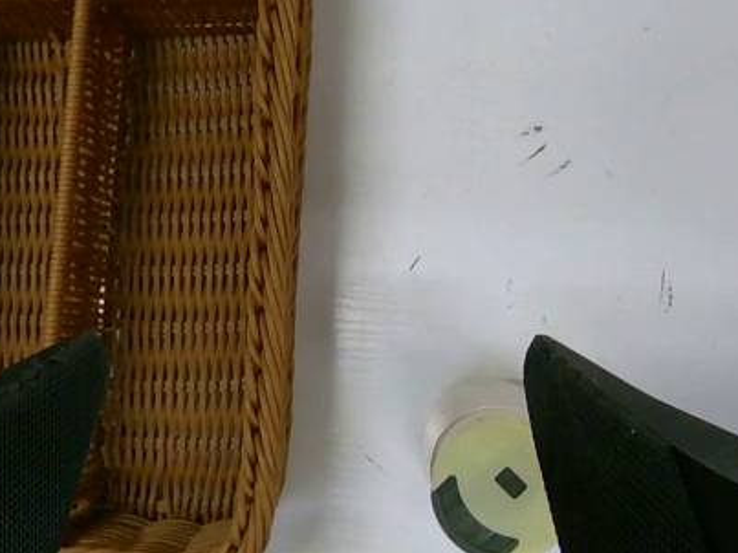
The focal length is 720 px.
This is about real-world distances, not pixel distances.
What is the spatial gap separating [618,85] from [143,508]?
311 mm

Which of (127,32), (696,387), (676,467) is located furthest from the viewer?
(127,32)

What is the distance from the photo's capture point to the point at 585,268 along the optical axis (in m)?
0.34

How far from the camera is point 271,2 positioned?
31.1cm

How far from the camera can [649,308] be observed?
338mm

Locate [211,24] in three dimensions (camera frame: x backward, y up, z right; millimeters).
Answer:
(-359, 128, -80)

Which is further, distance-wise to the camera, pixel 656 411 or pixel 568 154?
pixel 568 154

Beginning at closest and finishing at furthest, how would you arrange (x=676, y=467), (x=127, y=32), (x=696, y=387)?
(x=676, y=467)
(x=696, y=387)
(x=127, y=32)

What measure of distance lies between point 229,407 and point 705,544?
0.30m

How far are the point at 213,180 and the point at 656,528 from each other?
31.2 cm

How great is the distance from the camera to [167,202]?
0.36 metres

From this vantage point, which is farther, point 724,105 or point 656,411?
point 724,105

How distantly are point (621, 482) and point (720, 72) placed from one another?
30.4 centimetres

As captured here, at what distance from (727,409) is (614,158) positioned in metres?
0.13

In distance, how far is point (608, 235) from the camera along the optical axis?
0.34 m

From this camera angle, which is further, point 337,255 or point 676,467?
point 337,255

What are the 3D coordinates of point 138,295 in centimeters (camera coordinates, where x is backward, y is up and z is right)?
(-36.2, -1.0, -11.8)

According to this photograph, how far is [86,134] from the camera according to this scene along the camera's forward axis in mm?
335

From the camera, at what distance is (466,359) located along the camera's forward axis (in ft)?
1.14

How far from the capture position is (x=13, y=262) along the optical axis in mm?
374

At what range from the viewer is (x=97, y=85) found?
1.126ft

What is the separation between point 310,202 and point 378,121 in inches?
2.09

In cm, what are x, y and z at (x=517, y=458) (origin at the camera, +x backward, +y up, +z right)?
(-24.0, -6.0, 4.8)
